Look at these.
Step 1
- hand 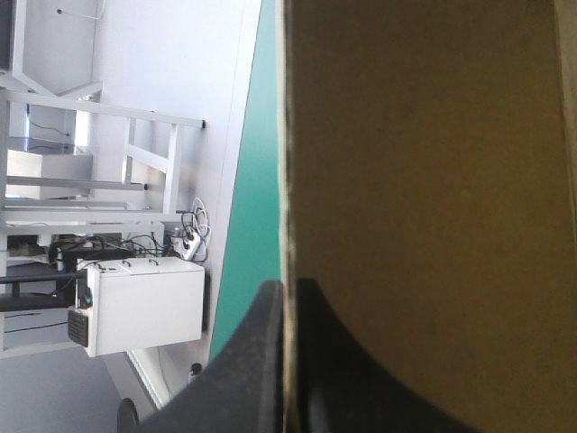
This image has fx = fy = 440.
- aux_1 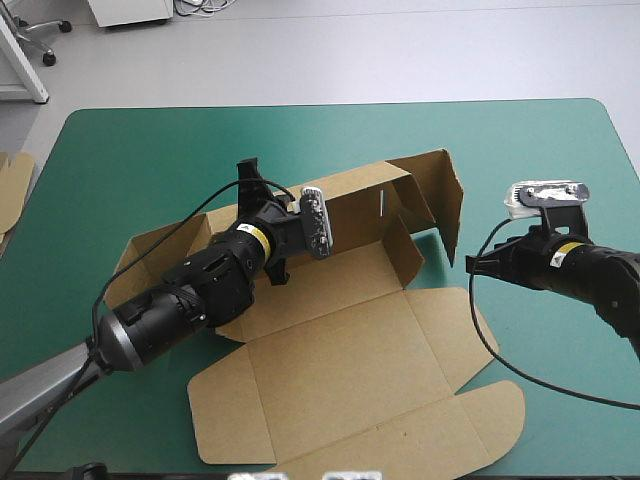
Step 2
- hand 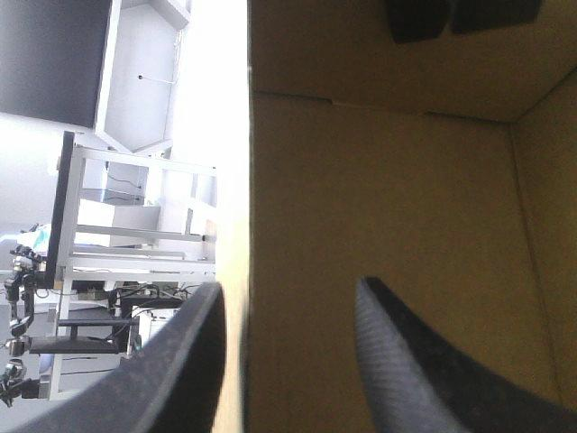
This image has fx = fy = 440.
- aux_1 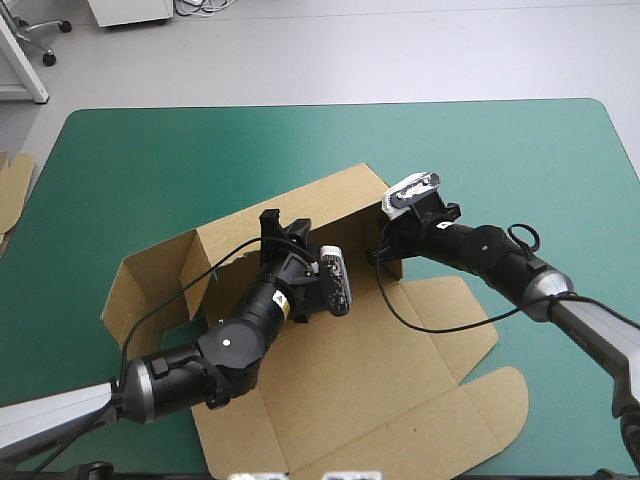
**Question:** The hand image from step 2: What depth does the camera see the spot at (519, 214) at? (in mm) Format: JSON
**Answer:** {"estimate_mm": 231}

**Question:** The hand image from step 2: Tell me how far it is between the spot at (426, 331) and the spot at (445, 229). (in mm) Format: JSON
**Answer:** {"estimate_mm": 137}

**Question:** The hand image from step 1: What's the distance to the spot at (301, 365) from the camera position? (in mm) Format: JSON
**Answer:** {"estimate_mm": 78}

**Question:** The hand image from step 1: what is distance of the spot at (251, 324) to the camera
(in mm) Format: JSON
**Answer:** {"estimate_mm": 92}

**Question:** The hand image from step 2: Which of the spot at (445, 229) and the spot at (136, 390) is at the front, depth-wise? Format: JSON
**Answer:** {"estimate": "spot at (136, 390)"}

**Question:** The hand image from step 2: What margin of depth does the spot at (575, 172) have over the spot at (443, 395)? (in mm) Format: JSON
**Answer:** {"estimate_mm": 144}

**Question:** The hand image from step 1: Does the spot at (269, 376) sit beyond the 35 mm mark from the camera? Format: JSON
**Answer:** {"estimate": true}

